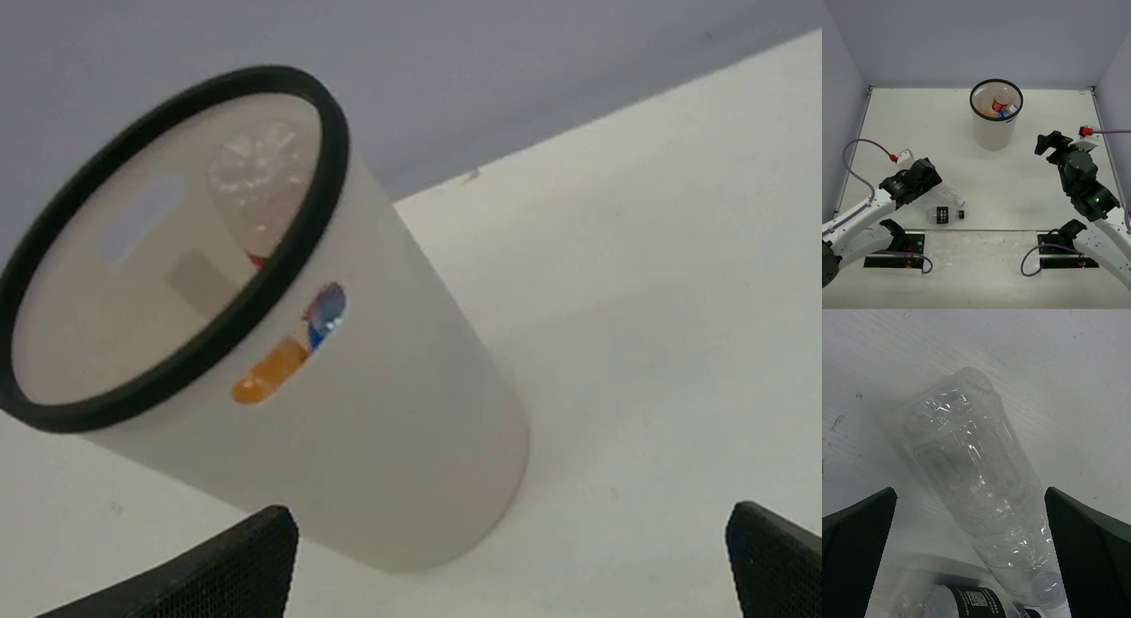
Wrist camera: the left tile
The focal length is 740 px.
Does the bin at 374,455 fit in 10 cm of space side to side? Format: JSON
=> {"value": false}
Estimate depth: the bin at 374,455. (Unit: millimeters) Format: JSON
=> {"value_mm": 354}
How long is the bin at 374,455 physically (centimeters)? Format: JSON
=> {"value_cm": 27.3}
